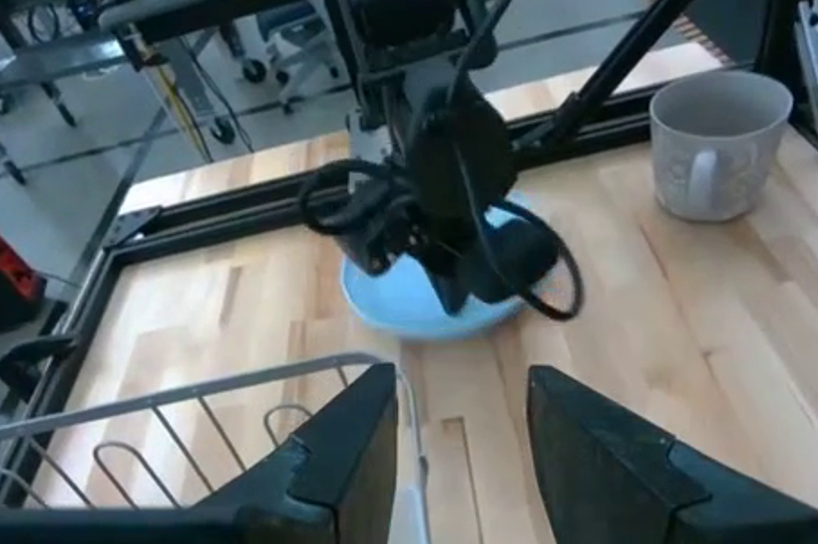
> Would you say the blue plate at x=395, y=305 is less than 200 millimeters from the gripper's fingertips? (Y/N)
N
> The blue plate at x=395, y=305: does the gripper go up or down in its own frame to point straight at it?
down
